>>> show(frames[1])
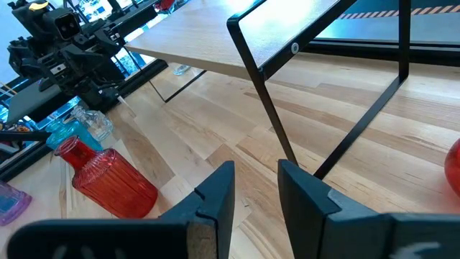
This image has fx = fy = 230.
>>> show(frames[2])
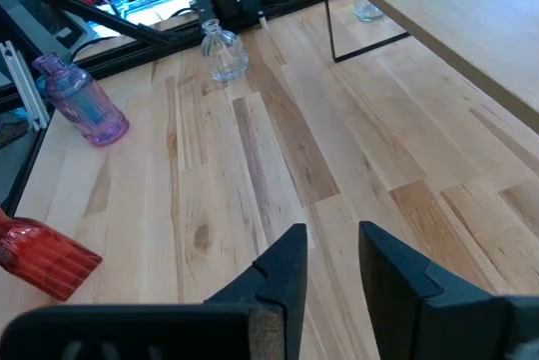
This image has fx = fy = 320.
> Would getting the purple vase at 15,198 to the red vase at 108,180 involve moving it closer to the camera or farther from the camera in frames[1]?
closer
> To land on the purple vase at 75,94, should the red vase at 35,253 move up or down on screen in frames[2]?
up
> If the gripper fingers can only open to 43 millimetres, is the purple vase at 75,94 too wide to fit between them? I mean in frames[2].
yes
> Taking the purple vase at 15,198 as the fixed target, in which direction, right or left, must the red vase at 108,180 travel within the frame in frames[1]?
left
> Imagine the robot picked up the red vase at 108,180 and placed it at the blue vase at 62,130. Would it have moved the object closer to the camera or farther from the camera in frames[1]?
farther
